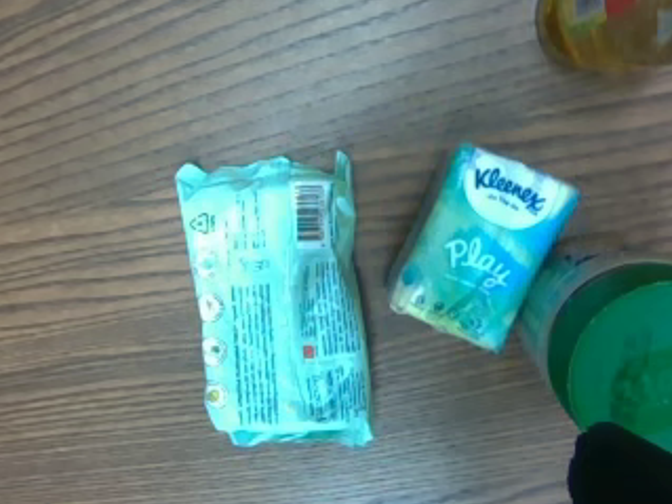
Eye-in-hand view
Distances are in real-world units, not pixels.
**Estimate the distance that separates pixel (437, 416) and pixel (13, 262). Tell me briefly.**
They're about 215 millimeters apart.

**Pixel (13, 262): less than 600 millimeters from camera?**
yes

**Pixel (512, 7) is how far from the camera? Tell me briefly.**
291 millimeters, roughly.

